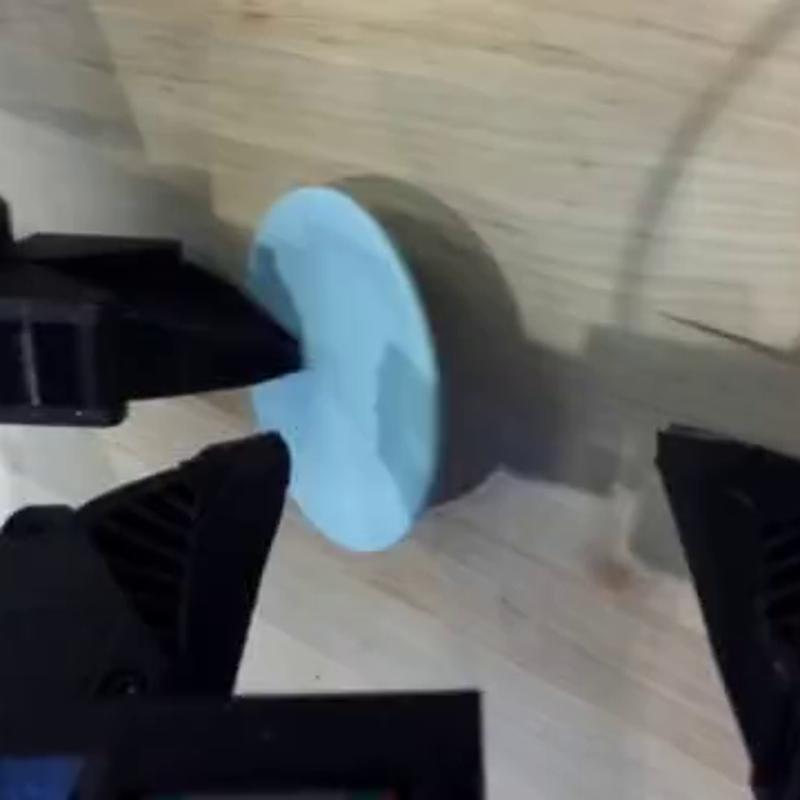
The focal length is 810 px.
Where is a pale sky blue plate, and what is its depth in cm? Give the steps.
Position in the image: (352, 410)
Opposite edges: (339, 191), (352, 548)
Size in pixels = sqrt((352 - 339)**2 + (548 - 191)**2) = 357 px
Actual size ~ 11.4 cm
Depth = focal length * actual size / size in pixels = 810 * 11.4 / 357 = 25.9 cm
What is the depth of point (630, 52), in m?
0.20
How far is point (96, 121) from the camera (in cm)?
31.2
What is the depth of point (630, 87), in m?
0.21
